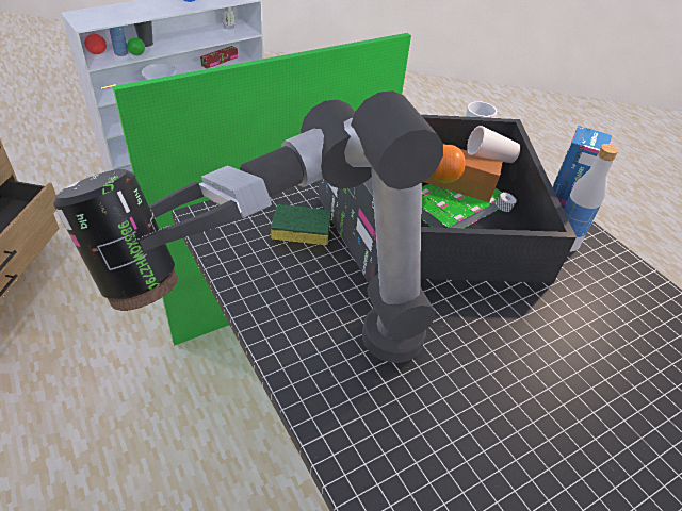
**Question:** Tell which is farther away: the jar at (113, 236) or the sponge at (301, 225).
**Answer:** the sponge

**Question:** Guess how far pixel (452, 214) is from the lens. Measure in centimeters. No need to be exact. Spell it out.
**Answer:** one hundred fifteen centimetres

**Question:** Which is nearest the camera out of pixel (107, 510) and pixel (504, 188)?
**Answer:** pixel (504, 188)

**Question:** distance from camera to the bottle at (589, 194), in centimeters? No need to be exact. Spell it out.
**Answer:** one hundred five centimetres

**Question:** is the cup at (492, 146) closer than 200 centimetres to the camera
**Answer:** yes

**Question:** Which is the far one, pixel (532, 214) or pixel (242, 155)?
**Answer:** pixel (242, 155)

